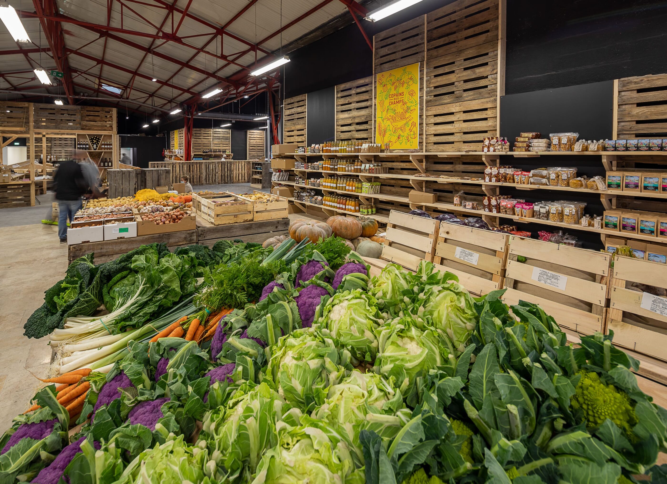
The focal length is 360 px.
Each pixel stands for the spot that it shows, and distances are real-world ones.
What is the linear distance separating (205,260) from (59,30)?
1342cm

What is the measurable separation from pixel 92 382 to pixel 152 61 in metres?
16.2

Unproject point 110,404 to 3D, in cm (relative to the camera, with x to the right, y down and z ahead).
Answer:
(-77, 56, 123)

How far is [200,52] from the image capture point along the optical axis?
12.4 metres

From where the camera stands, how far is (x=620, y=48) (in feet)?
13.4

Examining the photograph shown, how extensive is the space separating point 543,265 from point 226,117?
21.5 m

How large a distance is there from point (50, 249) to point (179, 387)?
275 inches

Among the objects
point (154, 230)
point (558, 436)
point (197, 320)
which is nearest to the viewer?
point (558, 436)

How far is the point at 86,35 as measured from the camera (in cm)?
1227

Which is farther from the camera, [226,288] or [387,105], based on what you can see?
[387,105]

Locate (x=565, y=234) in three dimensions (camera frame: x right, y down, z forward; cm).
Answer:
(296, -9, 456)

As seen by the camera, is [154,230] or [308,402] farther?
[154,230]

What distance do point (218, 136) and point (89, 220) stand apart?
2297cm

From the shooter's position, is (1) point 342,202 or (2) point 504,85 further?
(1) point 342,202

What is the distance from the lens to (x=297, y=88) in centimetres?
1031

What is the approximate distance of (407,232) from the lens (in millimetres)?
2664

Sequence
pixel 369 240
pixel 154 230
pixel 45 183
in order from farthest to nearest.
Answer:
pixel 45 183 → pixel 154 230 → pixel 369 240

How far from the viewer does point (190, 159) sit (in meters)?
21.9

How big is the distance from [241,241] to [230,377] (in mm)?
2088

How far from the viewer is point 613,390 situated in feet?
2.74

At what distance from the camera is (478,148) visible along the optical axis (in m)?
5.54

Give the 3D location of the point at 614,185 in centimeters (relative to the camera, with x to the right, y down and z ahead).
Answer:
(302, -61, 384)

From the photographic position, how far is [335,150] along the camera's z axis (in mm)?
8188
